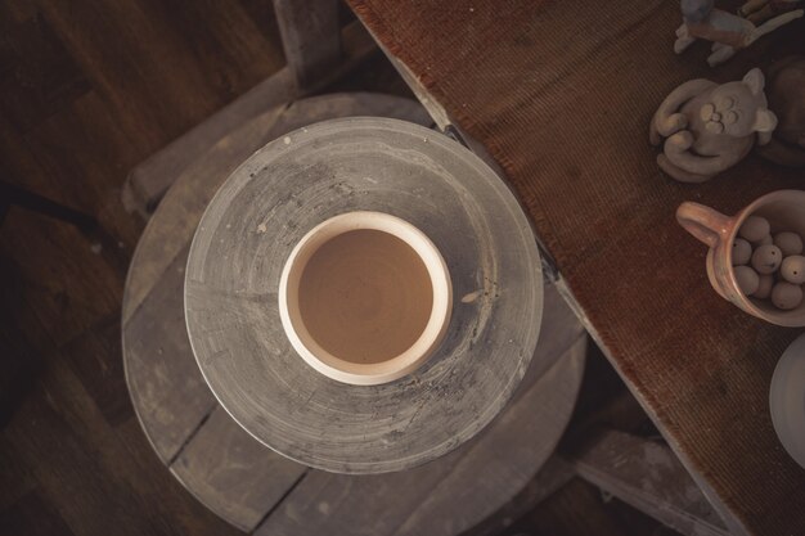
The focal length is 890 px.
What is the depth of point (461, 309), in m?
0.758
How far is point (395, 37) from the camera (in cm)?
79.9
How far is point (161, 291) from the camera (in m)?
0.901
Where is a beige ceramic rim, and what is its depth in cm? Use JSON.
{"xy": [355, 368], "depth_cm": 69.5}
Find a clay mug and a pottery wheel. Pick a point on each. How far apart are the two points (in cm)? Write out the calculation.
Clay mug: pixel (365, 297), depth: about 72.8 cm
Pottery wheel: pixel (322, 196), depth: about 77.0 cm
Offset in the image plane: about 9.5 cm
Depth offset = 77.0 - 72.8 = 4.2 cm
Distance = sqrt(offset in the image plane^2 + depth offset^2) = sqrt(9.5^2 + 4.2^2) = 10.4 cm
